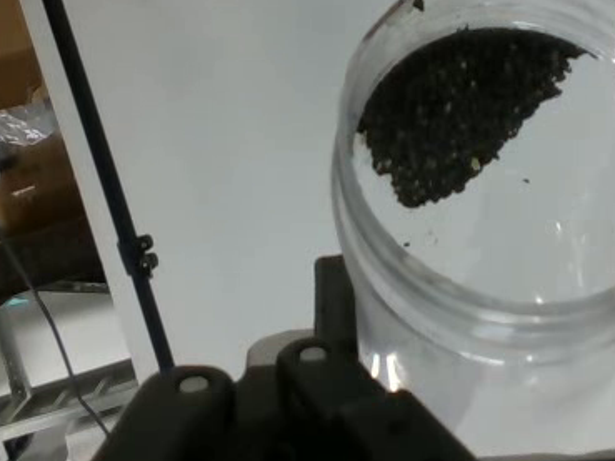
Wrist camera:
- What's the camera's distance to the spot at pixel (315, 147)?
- Roughly 115.4 cm.
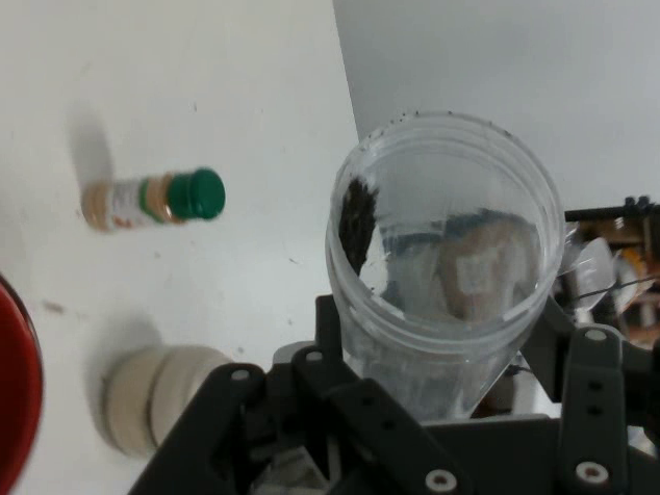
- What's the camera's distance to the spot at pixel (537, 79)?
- Roughly 107.3 cm.
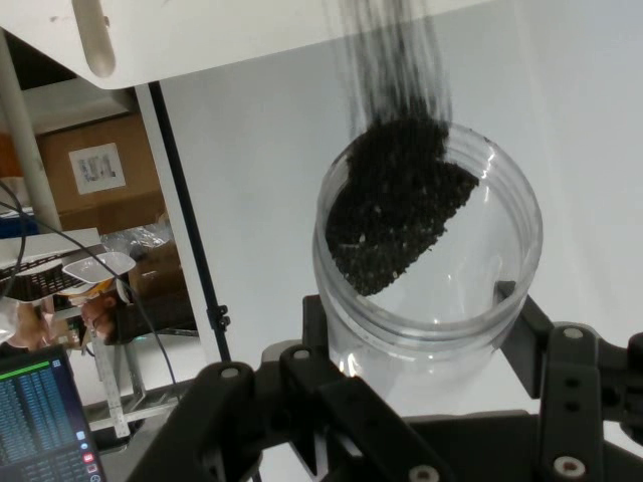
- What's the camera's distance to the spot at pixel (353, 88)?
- Roughly 112.5 cm.
